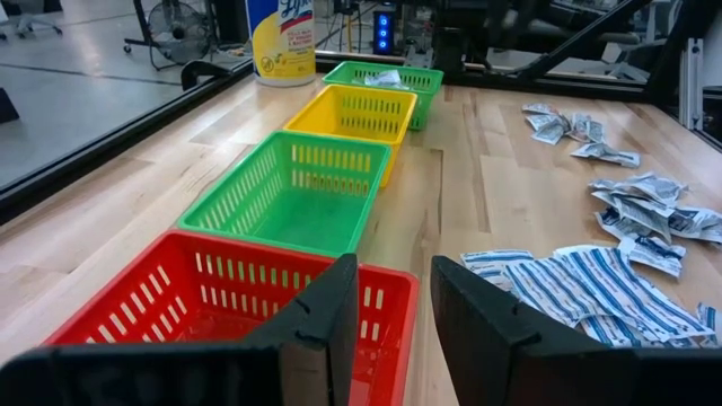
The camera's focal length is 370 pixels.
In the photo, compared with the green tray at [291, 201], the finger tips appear lower.
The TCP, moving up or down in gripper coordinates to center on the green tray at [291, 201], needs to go 2.6 inches down.
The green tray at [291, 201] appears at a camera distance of 14.6 inches.
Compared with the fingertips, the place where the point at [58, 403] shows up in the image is lower.
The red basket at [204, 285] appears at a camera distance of 9.8 inches.
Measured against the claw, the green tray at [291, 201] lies left.
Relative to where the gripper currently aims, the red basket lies 4.7 inches to the left and 3.2 inches down.
